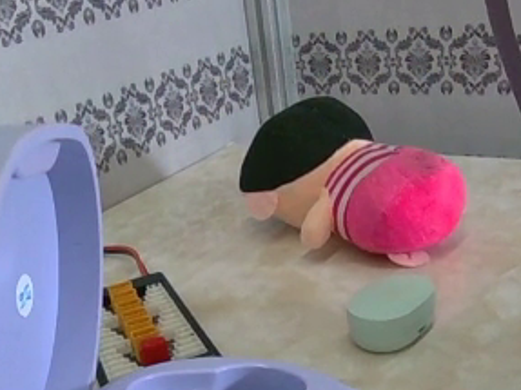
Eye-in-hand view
<question>If the plush toy @ column 316, row 169 were put where the lid @ column 17, row 378 is and the lid @ column 17, row 378 where the plush toy @ column 316, row 169 is, would the lid @ column 17, row 378 be moving toward the camera?</question>
<answer>no</answer>
<question>If the lid @ column 17, row 378 were pushed to the right in the image, would it end up nearer the photo's centre?</question>
<answer>yes</answer>
<question>A point further along the ray from the lid @ column 17, row 378 past the plush toy @ column 316, row 169 lies on which side of the plush toy @ column 316, row 169, left or right?</question>
<answer>right</answer>
